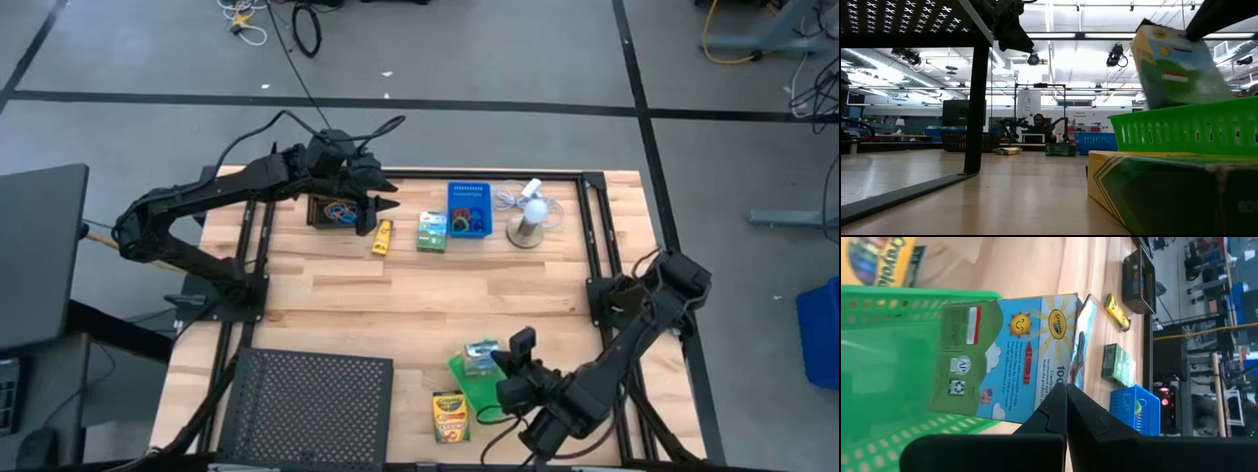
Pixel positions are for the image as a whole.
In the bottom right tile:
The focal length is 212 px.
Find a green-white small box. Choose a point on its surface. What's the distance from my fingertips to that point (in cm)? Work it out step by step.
Where the fingertips would meet: at (1068, 391), depth ≈ 10.9 cm
Green-white small box: at (1118, 365), depth ≈ 42.9 cm
Forward = object depth - fingertip depth = 42.9 - 10.9 = 32.0 cm
Right of the fingertips ≈ 13.5 cm
Down from the fingertips ≈ 0.1 cm
Straight-line distance = √(forward² + right² + down²) = √(32.0² + 13.5² + 0.1²) = 34.7 cm
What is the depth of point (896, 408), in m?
0.175
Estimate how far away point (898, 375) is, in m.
0.179
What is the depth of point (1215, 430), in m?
2.386
